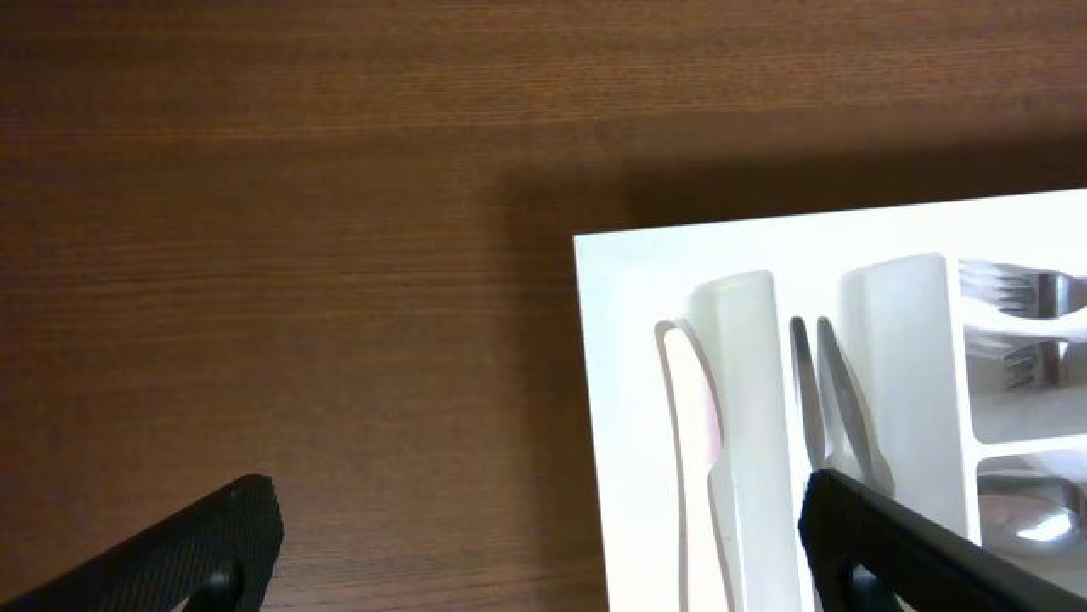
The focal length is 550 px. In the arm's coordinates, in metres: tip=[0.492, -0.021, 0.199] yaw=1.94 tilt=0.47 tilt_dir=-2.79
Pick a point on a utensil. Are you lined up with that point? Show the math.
Utensil: at (1031, 502)
Spot straight below the gripper: (538, 376)
Offset right in the picture ≈ 0.266 m
Offset up in the picture ≈ -0.064 m
Picture right, in the arm's axes = (cos(yaw), sin(yaw)) = (cos(1.94), sin(1.94)) = (-0.361, 0.933)
Picture up, in the arm's axes = (-sin(yaw), cos(yaw)) = (-0.933, -0.361)
Move = offset right × picture right + offset up × picture up = 0.266 × (-0.361, 0.933) + (-0.064) × (-0.933, -0.361) = (-0.036, 0.271) m
Target = tip + move = (0.492, -0.021) + (-0.036, 0.271) = (0.456, 0.250) m
Distance to move = √((-0.036)² + 0.271²) = 0.273 m
Lined up (within 0.02 m)? 0.273 ≥ 0.02, so no
